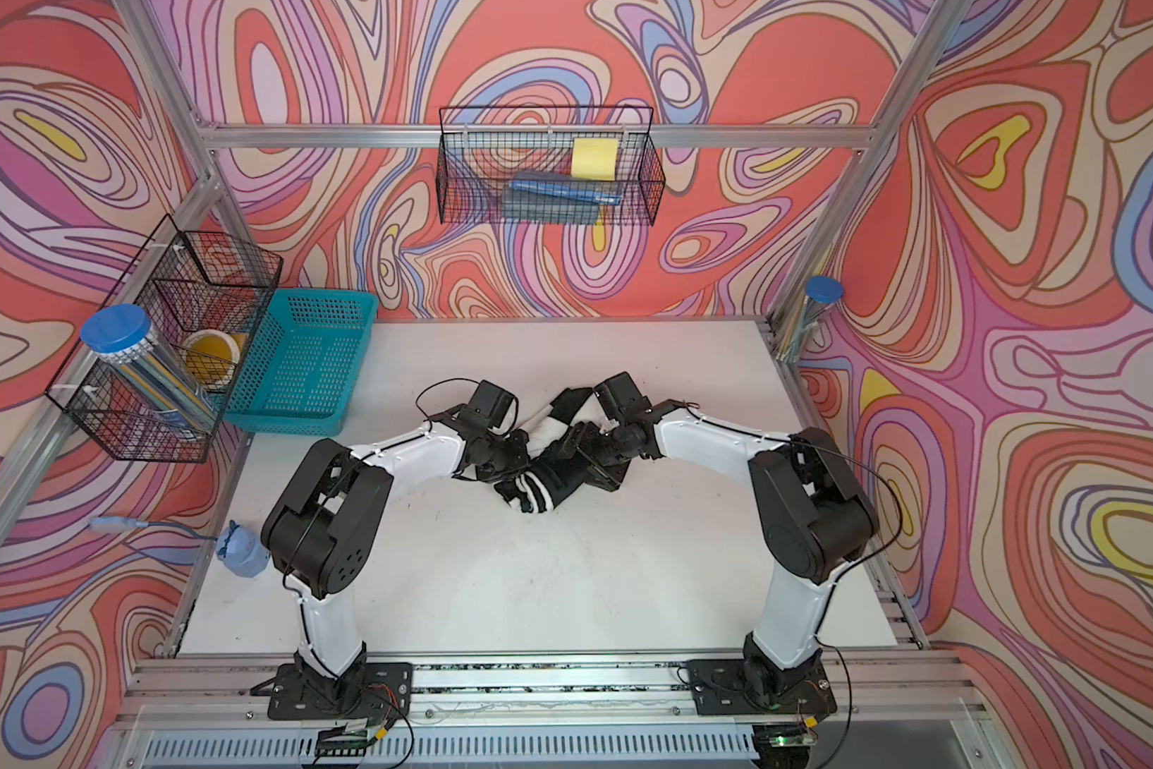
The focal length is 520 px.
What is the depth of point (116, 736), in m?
0.724
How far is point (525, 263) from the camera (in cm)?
115.8
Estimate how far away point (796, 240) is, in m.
1.103
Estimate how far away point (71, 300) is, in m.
0.665
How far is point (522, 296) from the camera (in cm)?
122.4
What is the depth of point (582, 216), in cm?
84.7
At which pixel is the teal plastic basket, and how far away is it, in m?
(299, 373), 1.129 m
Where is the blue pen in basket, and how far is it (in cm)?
(548, 188), 89.4 cm
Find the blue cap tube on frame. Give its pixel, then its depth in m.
(821, 293), 1.037 m
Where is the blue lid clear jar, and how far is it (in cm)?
(120, 335), 57.4 cm
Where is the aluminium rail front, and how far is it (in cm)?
(572, 693), 76.2 cm
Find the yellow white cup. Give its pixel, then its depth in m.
(211, 357), 0.715 m
